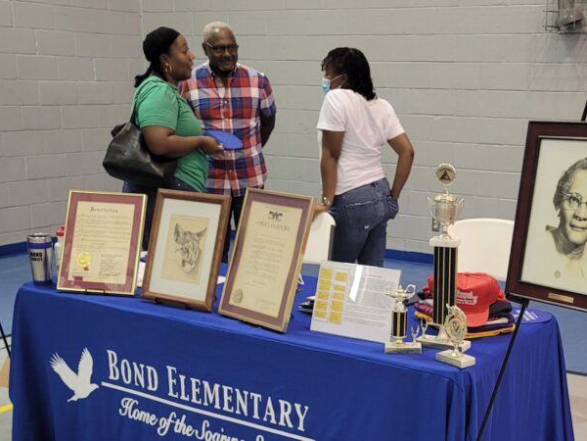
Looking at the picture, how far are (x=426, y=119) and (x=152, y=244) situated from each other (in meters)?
3.55

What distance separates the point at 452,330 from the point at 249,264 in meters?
0.57

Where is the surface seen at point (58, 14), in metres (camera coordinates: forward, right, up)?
(6.10, -1.78, 1.56)

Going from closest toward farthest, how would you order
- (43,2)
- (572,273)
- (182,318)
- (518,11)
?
(572,273) → (182,318) → (518,11) → (43,2)

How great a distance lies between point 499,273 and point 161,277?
3.99ft

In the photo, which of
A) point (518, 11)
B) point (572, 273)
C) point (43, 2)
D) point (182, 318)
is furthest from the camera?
point (43, 2)

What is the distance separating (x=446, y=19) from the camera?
17.3 feet

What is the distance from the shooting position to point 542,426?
6.98 ft

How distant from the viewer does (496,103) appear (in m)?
5.21

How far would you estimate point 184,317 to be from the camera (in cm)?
214

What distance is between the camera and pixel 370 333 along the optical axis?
192 centimetres

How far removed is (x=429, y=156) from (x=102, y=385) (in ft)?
12.0

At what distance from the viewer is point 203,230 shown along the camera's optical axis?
2202 millimetres

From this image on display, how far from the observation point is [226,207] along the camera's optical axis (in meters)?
2.17

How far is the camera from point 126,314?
2215 millimetres

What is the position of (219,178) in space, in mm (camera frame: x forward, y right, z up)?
(3743, -341, 192)

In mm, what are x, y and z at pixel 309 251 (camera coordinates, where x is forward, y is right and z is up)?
(2909, 57, -110)

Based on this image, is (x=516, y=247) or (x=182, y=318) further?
(x=182, y=318)

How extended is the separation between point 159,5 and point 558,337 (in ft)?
16.9

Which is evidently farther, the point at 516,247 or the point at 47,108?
the point at 47,108

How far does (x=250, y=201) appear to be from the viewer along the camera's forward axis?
6.93 ft

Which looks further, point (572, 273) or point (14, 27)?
point (14, 27)

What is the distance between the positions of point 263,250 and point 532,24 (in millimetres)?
3550
